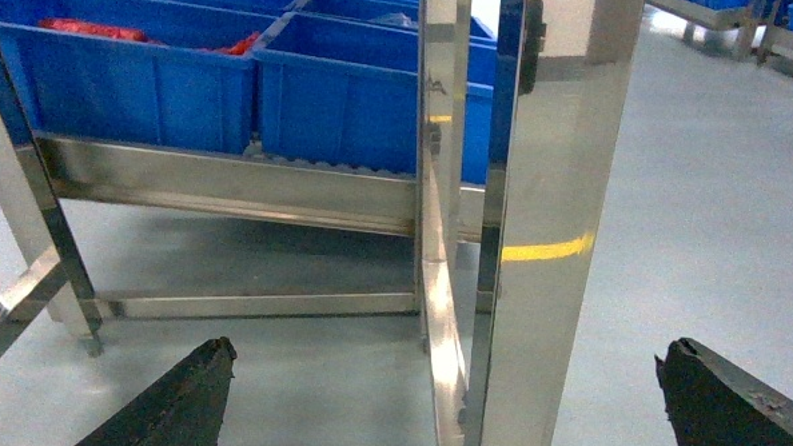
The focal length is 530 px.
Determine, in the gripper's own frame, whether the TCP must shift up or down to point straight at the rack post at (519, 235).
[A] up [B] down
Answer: B
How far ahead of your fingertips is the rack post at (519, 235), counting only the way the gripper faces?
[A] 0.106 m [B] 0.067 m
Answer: A
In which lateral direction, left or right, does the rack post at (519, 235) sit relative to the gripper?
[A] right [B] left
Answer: A
